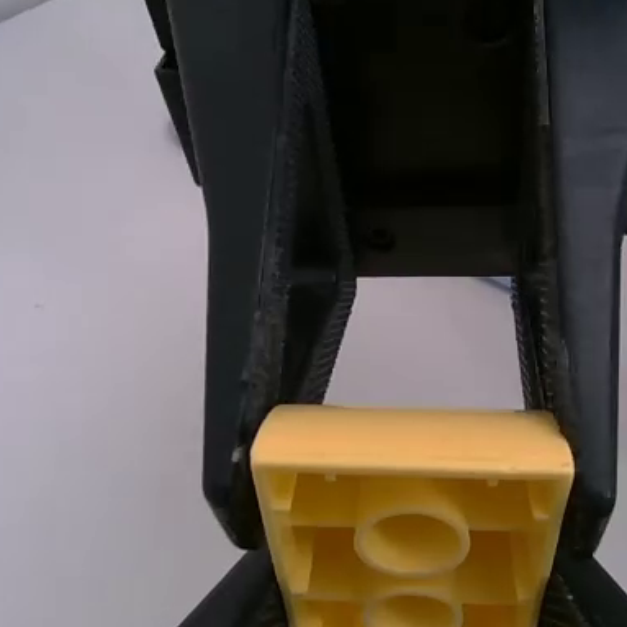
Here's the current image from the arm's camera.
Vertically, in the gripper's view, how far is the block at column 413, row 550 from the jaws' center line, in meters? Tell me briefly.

Looks like 0.015 m up.

